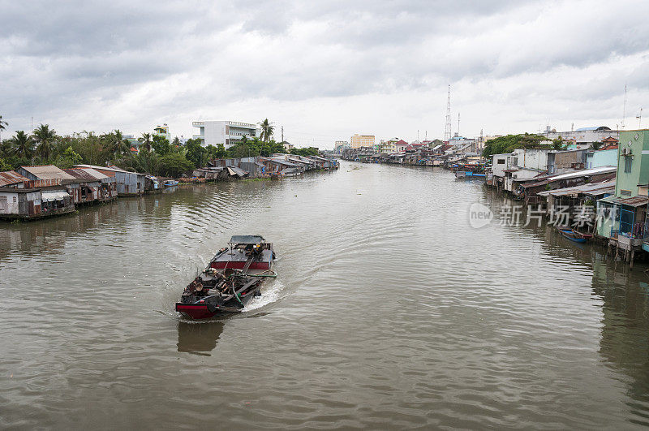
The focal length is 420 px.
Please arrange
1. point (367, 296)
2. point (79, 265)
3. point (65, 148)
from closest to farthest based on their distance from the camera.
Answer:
point (367, 296) < point (79, 265) < point (65, 148)

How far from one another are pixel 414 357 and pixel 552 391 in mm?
3211

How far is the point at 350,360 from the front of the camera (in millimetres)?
10891

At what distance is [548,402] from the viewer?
9.20 meters

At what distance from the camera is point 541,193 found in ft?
106

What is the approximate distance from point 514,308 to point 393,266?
597 cm

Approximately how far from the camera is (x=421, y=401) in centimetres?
923

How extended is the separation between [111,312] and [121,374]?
162 inches

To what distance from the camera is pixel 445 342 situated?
38.9 ft

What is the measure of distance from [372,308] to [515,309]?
15.8 feet

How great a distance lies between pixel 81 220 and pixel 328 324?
2522cm

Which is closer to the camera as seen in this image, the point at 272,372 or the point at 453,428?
the point at 453,428

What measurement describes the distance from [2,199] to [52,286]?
1678 cm

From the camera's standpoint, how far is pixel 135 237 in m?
24.8

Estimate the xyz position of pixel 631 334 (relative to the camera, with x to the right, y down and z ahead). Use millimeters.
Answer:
(9189, 3544, 12570)

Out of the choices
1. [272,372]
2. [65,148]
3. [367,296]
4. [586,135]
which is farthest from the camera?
[586,135]

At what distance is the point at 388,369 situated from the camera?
1048 cm

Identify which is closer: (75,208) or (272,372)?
(272,372)

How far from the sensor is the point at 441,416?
874 cm

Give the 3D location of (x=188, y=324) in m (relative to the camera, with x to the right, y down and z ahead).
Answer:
(-4.20, 3.36, 12.97)

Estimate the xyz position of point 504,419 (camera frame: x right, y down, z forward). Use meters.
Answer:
(3.68, 4.17, 8.59)

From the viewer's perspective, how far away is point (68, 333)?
1228 centimetres

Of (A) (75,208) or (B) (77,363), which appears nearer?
(B) (77,363)
